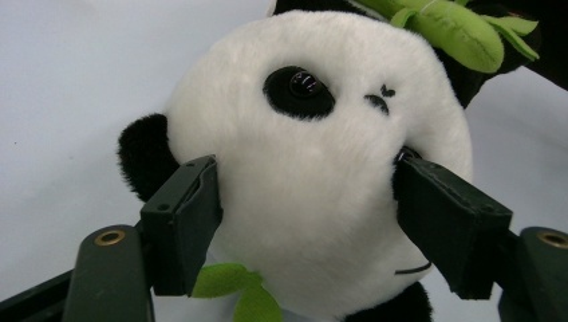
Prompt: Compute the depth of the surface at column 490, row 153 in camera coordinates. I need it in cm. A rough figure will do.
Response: 29

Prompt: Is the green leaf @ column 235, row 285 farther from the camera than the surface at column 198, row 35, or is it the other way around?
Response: surface at column 198, row 35

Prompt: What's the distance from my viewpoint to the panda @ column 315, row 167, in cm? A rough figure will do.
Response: 11

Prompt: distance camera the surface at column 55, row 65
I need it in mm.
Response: 196

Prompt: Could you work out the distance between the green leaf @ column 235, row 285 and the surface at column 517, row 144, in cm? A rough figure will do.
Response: 35

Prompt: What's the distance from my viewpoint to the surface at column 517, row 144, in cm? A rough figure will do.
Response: 32

